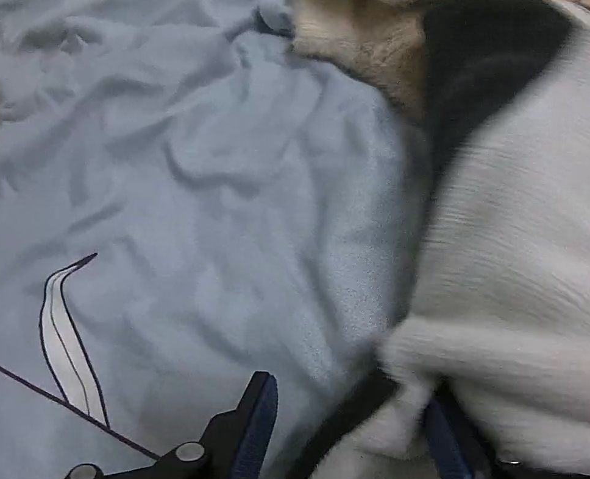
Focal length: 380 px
More than 8 inches between the camera and the bed at pixel (167, 171)? Return a boolean.
=> False
Find the distance between the surface at (216, 106) and the camera. Write numbers in words.
=> Seven inches.
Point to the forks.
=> No forks visible.
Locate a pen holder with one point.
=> Not visible.
